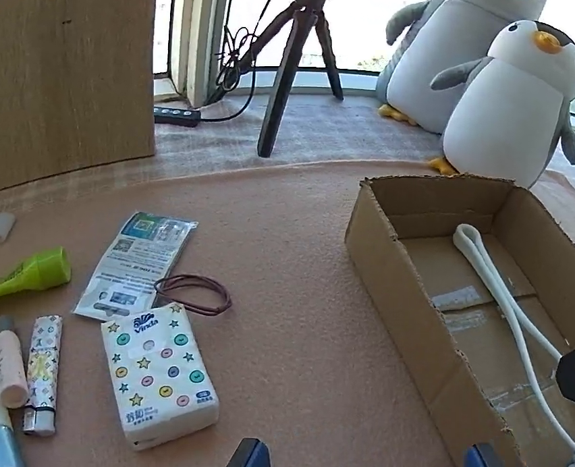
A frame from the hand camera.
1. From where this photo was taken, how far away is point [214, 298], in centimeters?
28.4 cm
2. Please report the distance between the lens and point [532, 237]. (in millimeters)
327 mm
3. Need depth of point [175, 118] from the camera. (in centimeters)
45.9 cm
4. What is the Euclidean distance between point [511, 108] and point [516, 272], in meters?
0.172 m
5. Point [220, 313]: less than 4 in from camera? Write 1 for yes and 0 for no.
0
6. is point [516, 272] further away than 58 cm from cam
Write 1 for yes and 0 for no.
0
